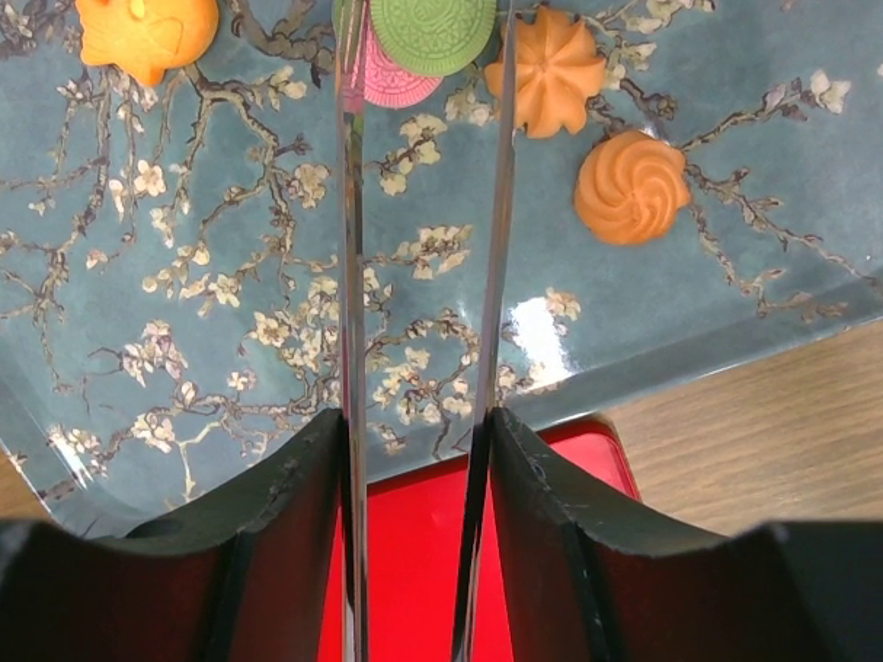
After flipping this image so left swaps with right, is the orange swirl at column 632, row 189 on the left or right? Left.
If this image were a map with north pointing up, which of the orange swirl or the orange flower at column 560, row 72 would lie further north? The orange flower.
